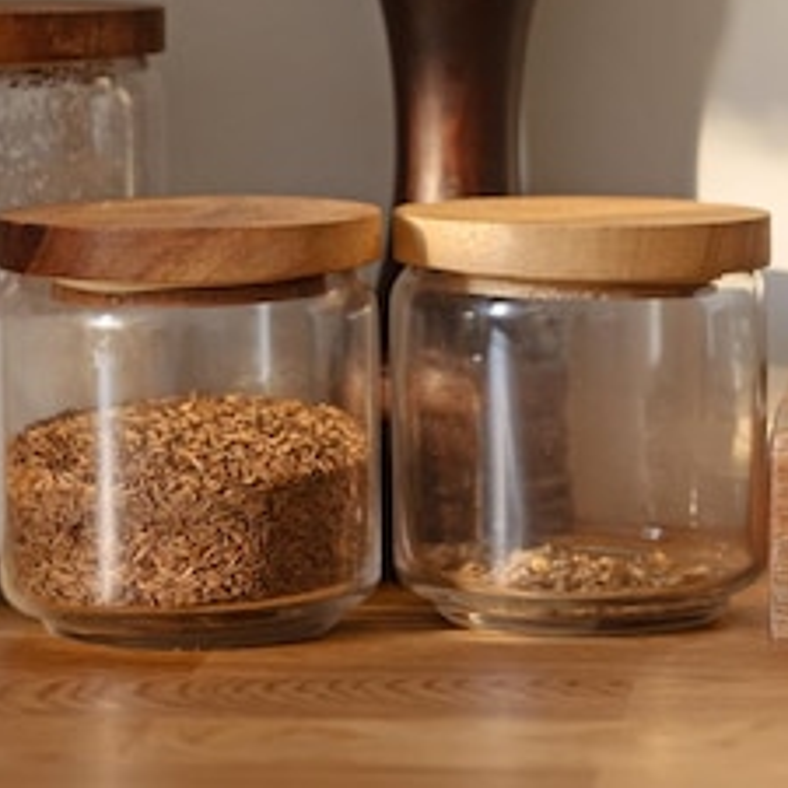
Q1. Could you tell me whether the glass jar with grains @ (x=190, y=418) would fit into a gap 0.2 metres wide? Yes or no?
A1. Yes.

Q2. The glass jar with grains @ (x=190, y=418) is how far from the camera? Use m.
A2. 1.28 metres.

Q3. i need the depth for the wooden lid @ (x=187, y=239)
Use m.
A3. 1.27 metres.

